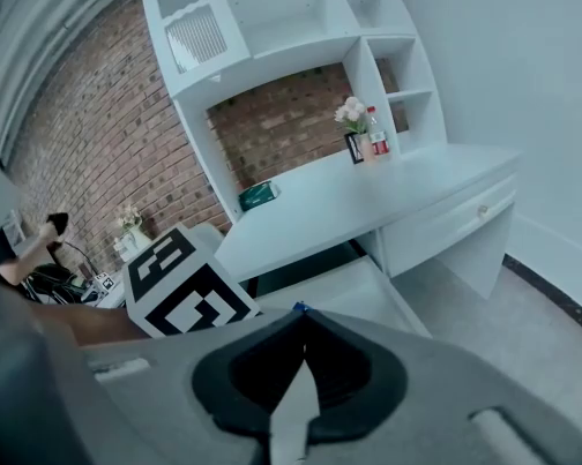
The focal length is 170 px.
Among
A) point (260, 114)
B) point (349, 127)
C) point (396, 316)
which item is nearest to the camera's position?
point (396, 316)

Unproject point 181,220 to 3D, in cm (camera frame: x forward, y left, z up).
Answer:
(94.5, 64.5, 6.0)

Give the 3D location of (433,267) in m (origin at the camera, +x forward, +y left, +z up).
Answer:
(0.869, -0.874, -0.231)

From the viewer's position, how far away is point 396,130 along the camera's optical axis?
0.783 m

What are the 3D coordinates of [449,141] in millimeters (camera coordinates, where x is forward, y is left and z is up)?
(548, -728, 414)

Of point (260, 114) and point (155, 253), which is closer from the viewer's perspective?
point (155, 253)

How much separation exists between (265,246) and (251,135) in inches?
26.27

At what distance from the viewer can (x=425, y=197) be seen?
286 millimetres

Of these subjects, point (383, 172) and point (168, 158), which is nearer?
point (383, 172)

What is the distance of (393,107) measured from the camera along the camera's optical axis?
726mm

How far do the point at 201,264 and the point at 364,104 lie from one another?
2.805 feet

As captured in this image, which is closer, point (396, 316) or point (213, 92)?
point (396, 316)

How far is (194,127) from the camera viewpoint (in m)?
0.545

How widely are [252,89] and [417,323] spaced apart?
104.3 centimetres

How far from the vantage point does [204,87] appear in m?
0.471

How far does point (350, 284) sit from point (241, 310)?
0.350 meters

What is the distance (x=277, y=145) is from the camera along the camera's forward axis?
82.0 cm

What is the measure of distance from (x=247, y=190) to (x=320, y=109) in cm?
55.7

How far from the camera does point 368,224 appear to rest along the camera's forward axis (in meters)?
0.297

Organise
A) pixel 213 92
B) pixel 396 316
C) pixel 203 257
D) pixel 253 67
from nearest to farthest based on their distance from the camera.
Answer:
pixel 203 257 → pixel 396 316 → pixel 253 67 → pixel 213 92

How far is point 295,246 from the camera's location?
33.5cm

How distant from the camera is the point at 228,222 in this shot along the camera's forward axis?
3.198 feet

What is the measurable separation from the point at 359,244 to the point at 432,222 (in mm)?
223
